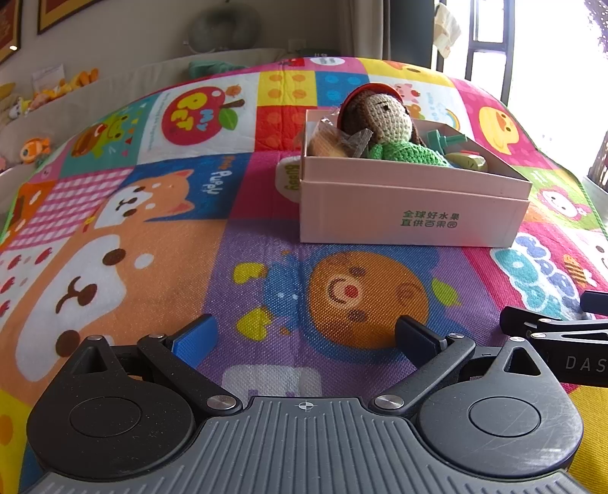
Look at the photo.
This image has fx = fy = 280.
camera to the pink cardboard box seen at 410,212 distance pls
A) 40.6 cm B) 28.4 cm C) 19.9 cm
C) 19.9 cm
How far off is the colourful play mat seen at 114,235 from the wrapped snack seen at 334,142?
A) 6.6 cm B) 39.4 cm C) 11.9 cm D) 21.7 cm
D) 21.7 cm
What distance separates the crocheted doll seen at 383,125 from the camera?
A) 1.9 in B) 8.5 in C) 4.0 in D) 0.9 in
B) 8.5 in
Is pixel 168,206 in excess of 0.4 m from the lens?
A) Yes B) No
B) No
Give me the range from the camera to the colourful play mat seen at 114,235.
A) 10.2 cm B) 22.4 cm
B) 22.4 cm
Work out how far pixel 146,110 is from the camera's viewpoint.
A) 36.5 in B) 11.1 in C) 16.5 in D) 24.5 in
C) 16.5 in
